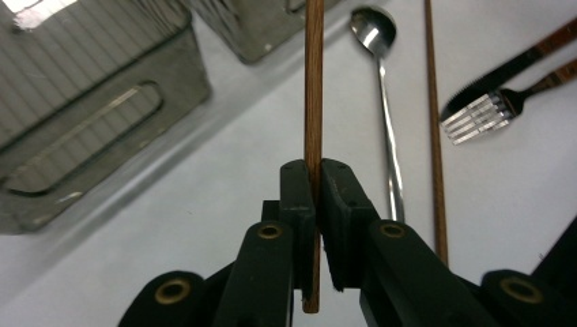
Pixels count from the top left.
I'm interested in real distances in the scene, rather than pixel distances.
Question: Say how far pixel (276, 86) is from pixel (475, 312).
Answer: Best guess: 19.3cm.

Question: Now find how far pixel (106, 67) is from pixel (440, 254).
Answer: My estimate is 26.5cm.

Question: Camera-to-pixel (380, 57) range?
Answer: Estimated at 22.9cm.

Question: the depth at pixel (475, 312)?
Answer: That's 4.6cm.

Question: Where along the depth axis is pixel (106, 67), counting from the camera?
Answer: I'd say 20.8cm.

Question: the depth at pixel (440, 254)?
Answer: Looks like 19.7cm.

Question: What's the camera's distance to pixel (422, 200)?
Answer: Pixel (422, 200) sits about 20.5cm away.

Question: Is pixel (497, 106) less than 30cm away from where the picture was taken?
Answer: yes

